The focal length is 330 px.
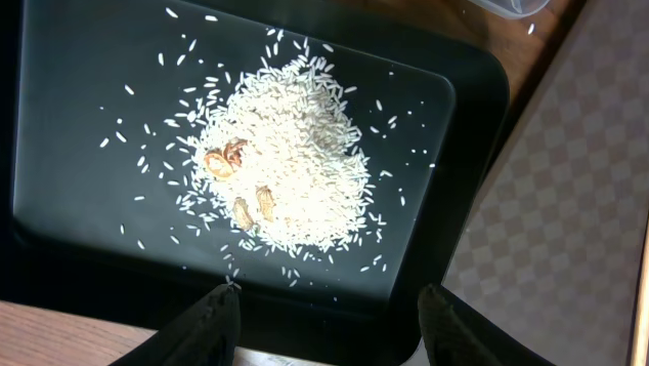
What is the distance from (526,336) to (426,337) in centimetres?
19.8

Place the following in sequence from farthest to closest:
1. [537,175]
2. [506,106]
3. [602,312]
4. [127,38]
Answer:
[602,312], [537,175], [127,38], [506,106]

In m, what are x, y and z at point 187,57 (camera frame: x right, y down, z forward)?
(-0.077, -0.070, 0.187)

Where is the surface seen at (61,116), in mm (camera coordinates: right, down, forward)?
(-153, -39, 193)

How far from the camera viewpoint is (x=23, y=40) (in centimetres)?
18.4

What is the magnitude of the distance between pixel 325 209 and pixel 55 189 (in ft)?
0.543

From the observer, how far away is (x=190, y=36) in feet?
0.607

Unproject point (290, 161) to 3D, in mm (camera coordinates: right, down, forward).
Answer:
(-20, -13, 196)

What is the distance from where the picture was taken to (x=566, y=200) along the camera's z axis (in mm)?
215

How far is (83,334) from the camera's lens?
0.751 feet

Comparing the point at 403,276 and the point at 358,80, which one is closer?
the point at 358,80

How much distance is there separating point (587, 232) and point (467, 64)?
0.148m

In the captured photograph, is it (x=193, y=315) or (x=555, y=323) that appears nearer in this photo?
(x=193, y=315)

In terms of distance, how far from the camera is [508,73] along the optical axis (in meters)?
0.197

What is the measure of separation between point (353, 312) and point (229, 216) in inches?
4.18

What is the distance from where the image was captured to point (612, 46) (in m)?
0.194

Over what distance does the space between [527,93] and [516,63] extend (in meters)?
0.020

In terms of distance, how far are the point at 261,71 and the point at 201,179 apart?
0.074m

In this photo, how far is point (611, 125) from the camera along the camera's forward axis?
8.05 inches

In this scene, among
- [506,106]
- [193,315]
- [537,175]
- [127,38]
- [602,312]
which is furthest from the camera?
[602,312]

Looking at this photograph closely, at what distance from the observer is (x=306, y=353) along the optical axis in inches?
7.56

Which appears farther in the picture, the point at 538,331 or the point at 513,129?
the point at 538,331

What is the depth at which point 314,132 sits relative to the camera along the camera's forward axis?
0.194 meters
